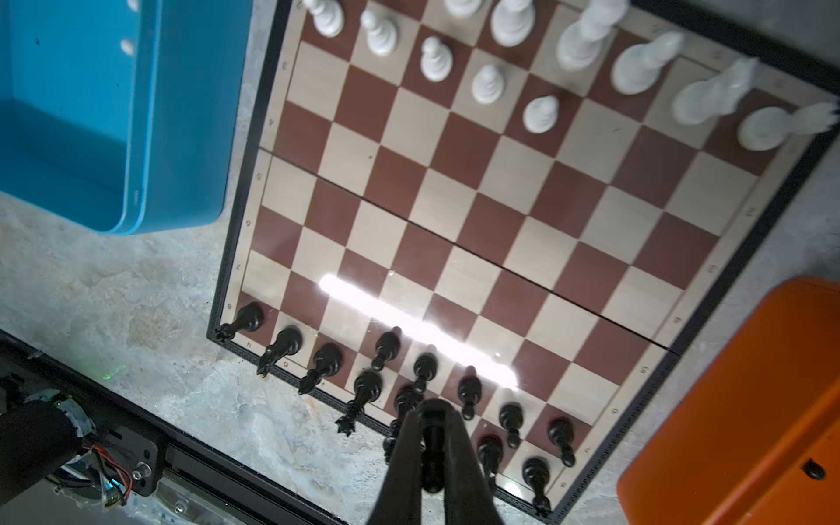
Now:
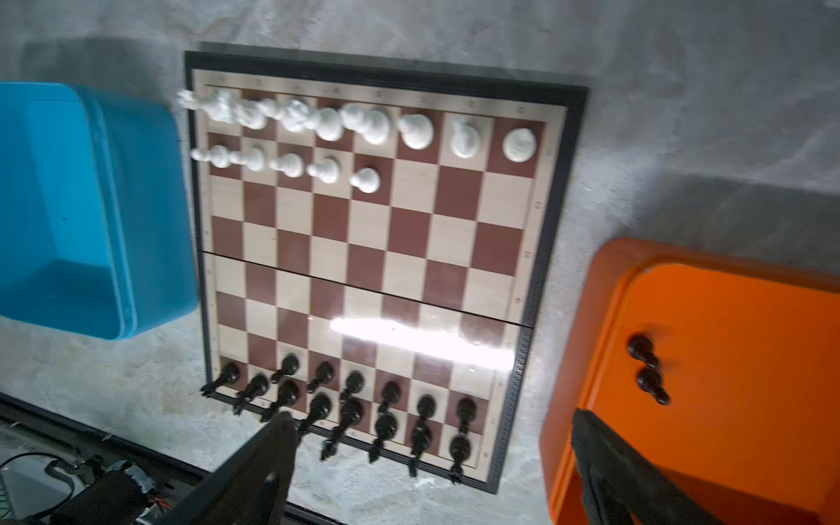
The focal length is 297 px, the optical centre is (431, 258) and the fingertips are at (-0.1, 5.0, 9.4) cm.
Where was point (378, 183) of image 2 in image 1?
[552, 123]
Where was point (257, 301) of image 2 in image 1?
[318, 234]
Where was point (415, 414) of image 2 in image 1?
[492, 423]
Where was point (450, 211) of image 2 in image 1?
[634, 188]
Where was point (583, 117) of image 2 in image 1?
out of view
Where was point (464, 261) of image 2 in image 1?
[627, 256]
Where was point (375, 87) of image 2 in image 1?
out of view
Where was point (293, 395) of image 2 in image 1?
[337, 365]
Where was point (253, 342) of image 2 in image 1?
[296, 285]
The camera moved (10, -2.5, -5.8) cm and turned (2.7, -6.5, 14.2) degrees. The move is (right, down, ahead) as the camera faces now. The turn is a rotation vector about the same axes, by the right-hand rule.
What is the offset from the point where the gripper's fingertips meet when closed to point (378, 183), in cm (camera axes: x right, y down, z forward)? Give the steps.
In image 1: (552, 123)
Lens distortion: small
With the camera's turn undone = (552, 123) rotated by (-2.7, 6.5, -14.2) degrees = (553, 103)
Parallax in x = 553 - 378 = 175 px
Pixels from centre = 553 - 431 = 122 px
Depth = (focal length × move right - pixels from centre × move ahead) / parallax = (297 × 10 - 122 × (-5.8)) / 175 = (2970 - (-707.6)) / 175 = 3677.6 / 175 = 21.0 cm
Right of the camera ≈ -3.8 cm
Down from the camera ≈ -5.0 cm
From the fingertips = (right, down, depth) - fingertips = (-3.8, -5.0, 21.0) - (-0.1, 5.0, 9.4) = (-3.7, -10.0, 11.6) cm
Would closing now pinch that exact spot? no
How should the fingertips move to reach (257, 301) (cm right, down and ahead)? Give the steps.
In image 1: (318, 234)
Lens distortion: small
With the camera's turn undone = (318, 234) rotated by (-2.7, 6.5, -14.2) degrees = (354, 272)
Parallax in x = 354 - 257 = 97 px
Pixels from centre = 354 - 431 = -77 px
Depth = (focal length × move right - pixels from centre × move ahead) / parallax = (297 × 10 - (-77) × (-5.8)) / 97 = (2970 - 446.6) / 97 = 2523.4 / 97 = 26.0 cm
Right of the camera ≈ -15.4 cm
Down from the camera ≈ 3.5 cm
From the fingertips = (right, down, depth) - fingertips = (-15.4, 3.5, 26.0) - (-0.1, 5.0, 9.4) = (-15.3, -1.5, 16.6) cm
Would closing now pinch that exact spot? no
